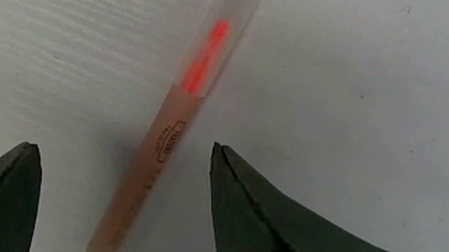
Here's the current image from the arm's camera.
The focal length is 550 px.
lens-to-thin orange pen at (232,7) distance (mm) = 180
side offset from the jaws to the thin orange pen at (232,7) (mm; count right as positive) = 34
